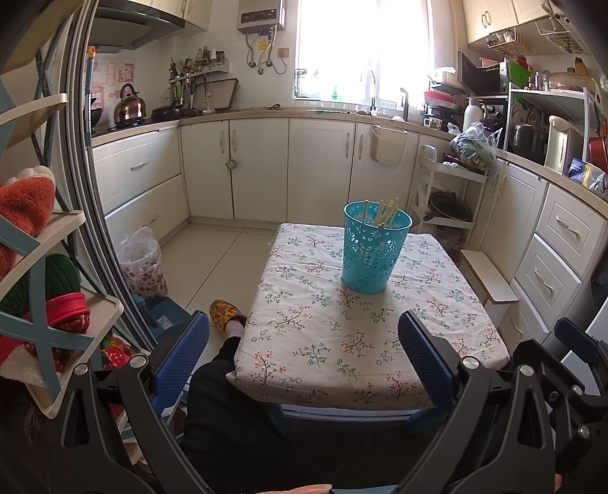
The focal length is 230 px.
From where the picture was taken, the spot at <262, 103> is about 1.57 m away.
The z-distance from the camera to the spot at <309, 174> is 1.32 m.
With the spot at <246, 337> set to zero depth, the spot at <256, 216> sits at 1.16 m.
The distance from the camera to the spot at <483, 190> is 0.95 m.
A straight line from the spot at <246, 337> to the spot at <483, 190> would be 1.30 m long.
